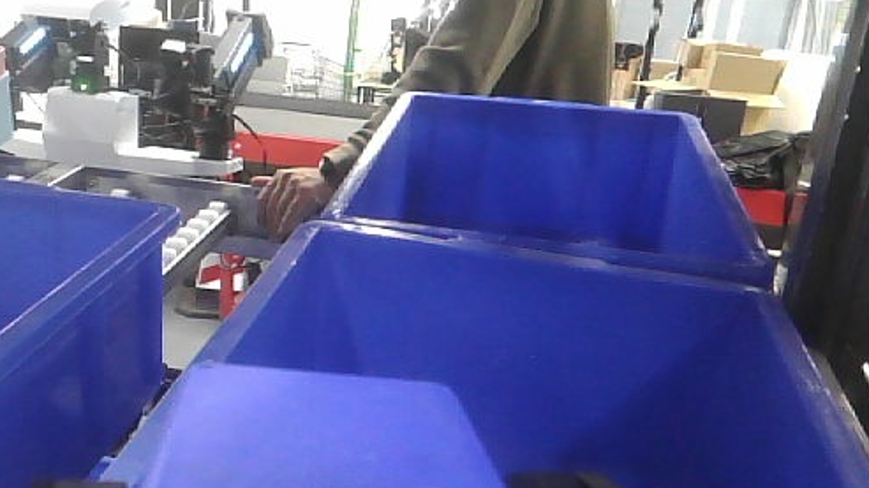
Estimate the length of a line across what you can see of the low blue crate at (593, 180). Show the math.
Real size ≈ 35.6 cm
Edges: (369, 145), (740, 203)
Size in pixels = sqrt((740 - 369)^2 + (203 - 145)^2) = 376 px
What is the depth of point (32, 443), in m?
0.56
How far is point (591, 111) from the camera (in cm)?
105.0
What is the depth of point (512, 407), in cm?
70.5
